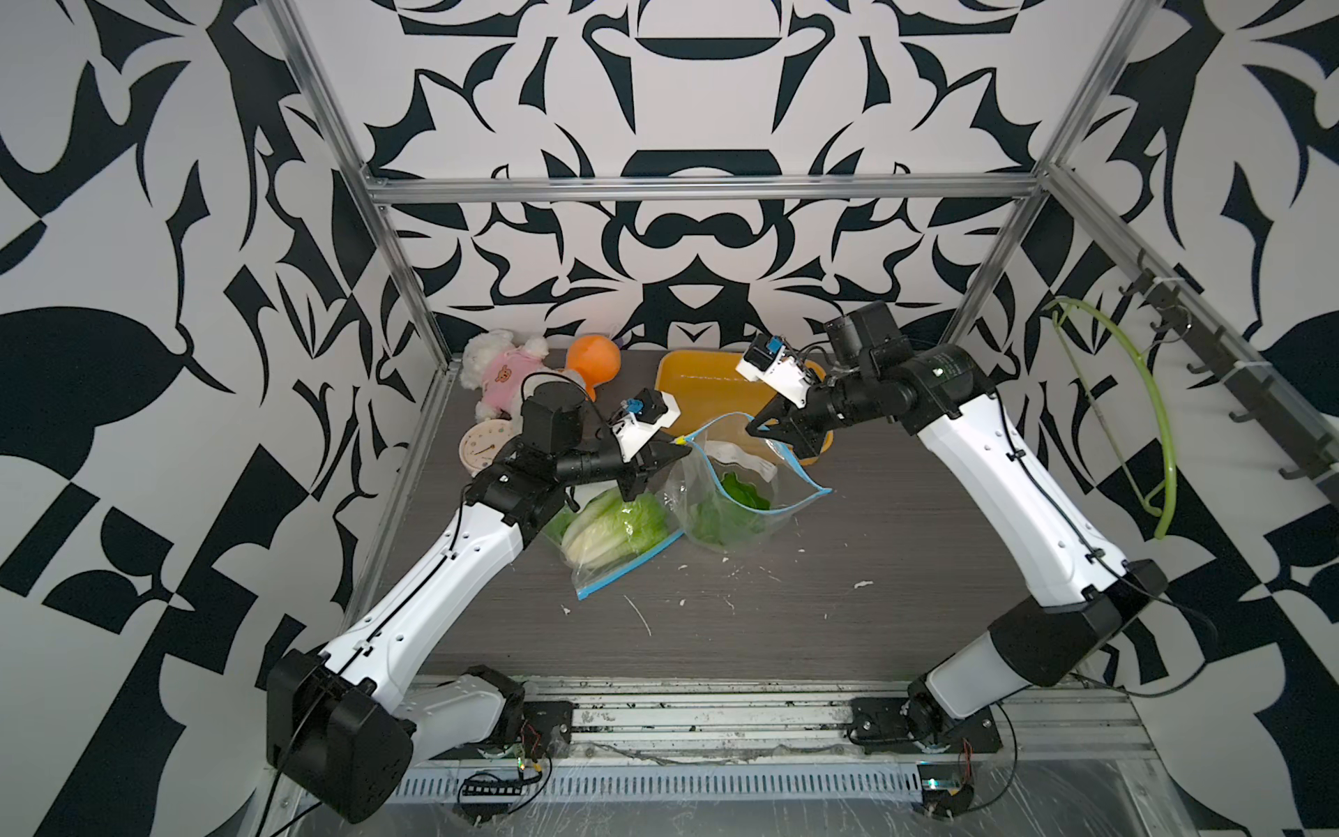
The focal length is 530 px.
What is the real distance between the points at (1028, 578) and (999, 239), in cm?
82.8
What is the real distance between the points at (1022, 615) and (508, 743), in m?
0.607
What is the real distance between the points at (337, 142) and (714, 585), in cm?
95.4
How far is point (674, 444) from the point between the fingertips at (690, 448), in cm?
3.4
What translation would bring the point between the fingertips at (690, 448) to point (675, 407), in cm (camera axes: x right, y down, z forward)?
-2.0, -5.4, -8.9
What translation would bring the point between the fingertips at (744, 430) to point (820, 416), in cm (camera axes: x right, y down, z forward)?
7.4, -2.0, -9.7
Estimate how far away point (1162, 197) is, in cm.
73.4
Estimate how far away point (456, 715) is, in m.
0.553
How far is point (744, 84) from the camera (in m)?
0.836
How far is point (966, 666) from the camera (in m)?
0.587
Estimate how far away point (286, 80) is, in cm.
78.9
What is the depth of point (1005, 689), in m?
0.541
